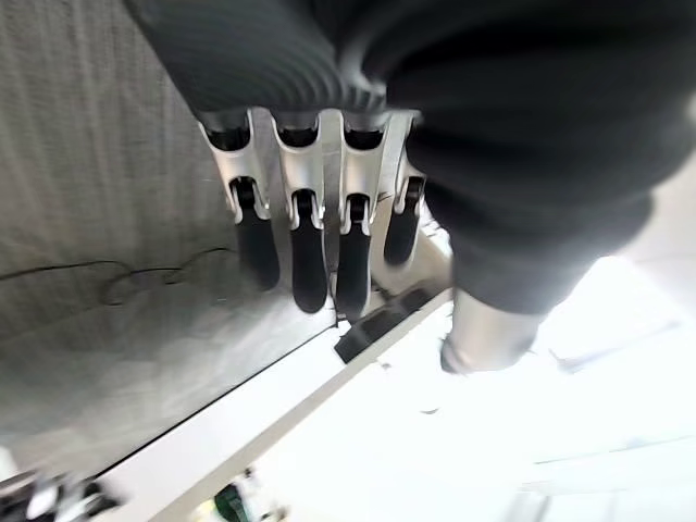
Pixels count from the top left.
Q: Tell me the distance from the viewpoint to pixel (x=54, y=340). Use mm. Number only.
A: 1193
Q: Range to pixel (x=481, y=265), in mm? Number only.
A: 78
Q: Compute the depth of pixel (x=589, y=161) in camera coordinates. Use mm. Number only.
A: 51
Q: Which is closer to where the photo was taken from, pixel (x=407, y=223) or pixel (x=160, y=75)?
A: pixel (x=407, y=223)
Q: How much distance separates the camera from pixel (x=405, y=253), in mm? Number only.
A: 188
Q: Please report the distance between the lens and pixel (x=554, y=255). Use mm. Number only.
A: 67
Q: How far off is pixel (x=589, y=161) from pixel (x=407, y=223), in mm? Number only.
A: 121
